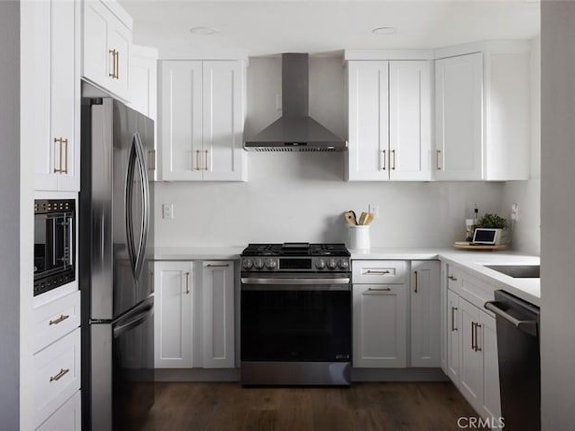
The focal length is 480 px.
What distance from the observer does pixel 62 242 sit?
203cm

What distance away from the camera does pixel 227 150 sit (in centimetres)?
366

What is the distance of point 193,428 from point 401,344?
1.54 m

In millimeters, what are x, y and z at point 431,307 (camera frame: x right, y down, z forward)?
(1026, 652, 3448)

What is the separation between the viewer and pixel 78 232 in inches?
84.6

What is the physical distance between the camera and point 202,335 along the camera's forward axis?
3.48 metres

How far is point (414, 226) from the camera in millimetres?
3975

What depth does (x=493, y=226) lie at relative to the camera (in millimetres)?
3743

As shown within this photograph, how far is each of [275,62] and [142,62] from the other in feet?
3.42

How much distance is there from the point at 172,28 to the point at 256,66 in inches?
34.2

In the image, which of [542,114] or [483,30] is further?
[483,30]

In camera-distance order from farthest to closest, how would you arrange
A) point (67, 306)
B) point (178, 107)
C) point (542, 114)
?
point (178, 107) > point (67, 306) > point (542, 114)

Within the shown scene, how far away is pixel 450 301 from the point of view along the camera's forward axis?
10.6 ft

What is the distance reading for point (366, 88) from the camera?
3.65 metres

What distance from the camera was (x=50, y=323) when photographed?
1.91m

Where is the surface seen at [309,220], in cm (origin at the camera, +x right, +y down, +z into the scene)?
(18, 4, 399)

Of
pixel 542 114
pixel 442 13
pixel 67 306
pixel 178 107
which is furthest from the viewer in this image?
pixel 178 107

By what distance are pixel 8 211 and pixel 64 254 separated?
17.2 inches

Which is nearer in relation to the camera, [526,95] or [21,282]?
[21,282]

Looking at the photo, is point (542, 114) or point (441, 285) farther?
point (441, 285)

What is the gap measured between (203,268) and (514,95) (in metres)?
2.54

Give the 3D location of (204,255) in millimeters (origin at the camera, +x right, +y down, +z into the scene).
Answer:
(-592, 286, 3451)

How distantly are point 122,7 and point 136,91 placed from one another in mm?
943
